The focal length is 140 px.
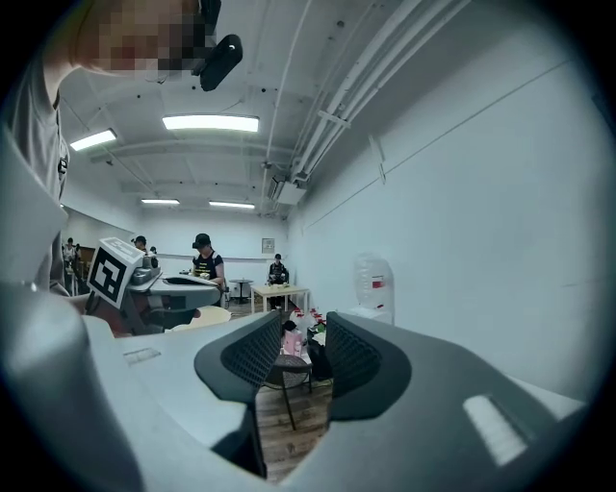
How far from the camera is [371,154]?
144.5cm

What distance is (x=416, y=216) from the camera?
979mm

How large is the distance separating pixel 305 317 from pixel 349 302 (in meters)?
0.724

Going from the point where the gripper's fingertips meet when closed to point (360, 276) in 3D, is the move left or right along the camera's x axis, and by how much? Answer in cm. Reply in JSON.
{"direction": "right", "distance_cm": 49.2}

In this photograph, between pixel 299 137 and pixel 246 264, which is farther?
pixel 246 264

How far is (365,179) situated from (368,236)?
68.3 centimetres

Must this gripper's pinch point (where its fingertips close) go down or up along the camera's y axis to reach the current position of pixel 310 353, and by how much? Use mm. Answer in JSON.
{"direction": "down", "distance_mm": 1221}

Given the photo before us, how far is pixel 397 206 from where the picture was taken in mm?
1159

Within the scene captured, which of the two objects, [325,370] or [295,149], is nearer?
[325,370]

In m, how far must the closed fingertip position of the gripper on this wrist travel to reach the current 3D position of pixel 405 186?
1.391

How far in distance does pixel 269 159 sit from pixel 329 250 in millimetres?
2073

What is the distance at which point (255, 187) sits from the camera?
3.738 m

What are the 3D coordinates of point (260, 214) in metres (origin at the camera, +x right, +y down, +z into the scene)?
(-1.600, -0.968, 4.930)

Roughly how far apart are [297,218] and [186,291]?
4015mm

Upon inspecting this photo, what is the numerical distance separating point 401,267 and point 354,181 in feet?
3.990

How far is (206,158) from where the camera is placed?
246.5 centimetres

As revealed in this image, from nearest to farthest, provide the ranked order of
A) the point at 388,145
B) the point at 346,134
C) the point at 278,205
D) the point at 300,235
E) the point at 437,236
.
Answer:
the point at 437,236, the point at 388,145, the point at 346,134, the point at 300,235, the point at 278,205

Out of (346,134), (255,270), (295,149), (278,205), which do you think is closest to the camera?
(346,134)

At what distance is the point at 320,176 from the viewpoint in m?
2.798

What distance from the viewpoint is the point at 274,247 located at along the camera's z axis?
5.027 meters

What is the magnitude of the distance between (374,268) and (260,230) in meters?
4.366

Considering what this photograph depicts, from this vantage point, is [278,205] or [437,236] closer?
[437,236]

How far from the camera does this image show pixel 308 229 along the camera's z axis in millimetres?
3302

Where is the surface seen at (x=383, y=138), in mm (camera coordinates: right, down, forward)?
(826, -1105, 1251)

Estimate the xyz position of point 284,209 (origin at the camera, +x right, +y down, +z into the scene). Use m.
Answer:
(-0.720, -1.080, 4.753)

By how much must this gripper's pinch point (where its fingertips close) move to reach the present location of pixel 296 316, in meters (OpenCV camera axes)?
(-0.129, 1.061, 1.929)

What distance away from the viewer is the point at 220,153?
225.8 centimetres
